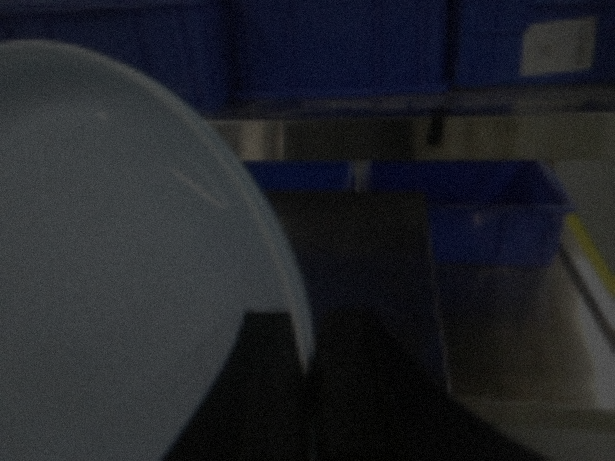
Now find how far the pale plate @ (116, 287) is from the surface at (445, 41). about 680 mm
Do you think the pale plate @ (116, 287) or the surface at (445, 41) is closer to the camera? the pale plate @ (116, 287)
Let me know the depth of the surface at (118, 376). about 171 mm
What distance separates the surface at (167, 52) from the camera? about 675 mm
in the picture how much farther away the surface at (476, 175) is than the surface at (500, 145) about 777 mm
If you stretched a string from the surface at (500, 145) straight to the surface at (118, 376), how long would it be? about 528 mm
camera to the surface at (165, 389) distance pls about 164 mm
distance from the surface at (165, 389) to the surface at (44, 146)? about 94 mm
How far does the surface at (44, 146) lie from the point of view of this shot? about 168 mm
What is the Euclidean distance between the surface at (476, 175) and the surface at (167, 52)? about 967 mm
